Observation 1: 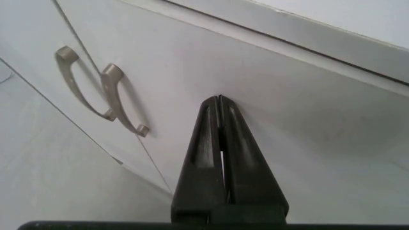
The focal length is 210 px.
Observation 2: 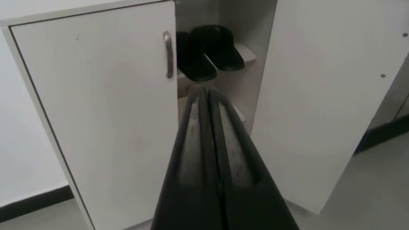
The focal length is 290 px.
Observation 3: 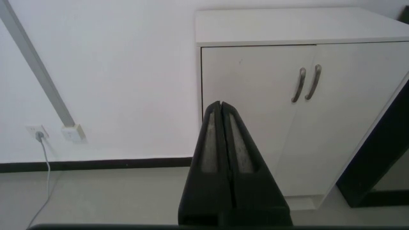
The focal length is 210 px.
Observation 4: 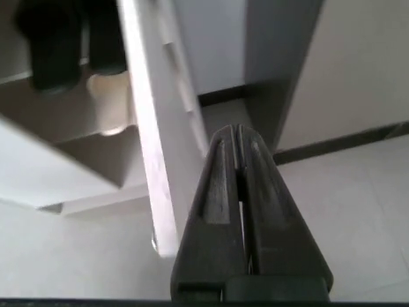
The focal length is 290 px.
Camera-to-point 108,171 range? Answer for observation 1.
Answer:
0.775 m
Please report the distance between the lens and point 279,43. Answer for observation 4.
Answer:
0.553 m
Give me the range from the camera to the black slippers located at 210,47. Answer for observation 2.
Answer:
0.661 m
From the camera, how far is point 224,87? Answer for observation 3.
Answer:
0.441 m
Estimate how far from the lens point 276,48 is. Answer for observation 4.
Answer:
0.579 m
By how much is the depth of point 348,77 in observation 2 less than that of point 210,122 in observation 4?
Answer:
0.592 m
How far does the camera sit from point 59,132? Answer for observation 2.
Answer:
0.451 m
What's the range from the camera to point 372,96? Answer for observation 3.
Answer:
0.487 m
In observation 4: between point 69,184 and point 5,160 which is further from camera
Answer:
point 69,184
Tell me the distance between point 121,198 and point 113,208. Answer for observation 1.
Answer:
0.039 m
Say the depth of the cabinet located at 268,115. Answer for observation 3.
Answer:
0.502 m
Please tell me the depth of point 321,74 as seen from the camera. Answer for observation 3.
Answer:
0.443 m
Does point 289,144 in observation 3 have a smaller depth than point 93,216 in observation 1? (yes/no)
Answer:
yes
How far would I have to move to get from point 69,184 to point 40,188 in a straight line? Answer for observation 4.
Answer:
0.072 m
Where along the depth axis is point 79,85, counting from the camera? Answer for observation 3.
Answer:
0.726 m
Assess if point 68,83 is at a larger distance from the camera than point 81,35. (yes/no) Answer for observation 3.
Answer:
yes
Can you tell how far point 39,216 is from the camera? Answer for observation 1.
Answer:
0.689 m
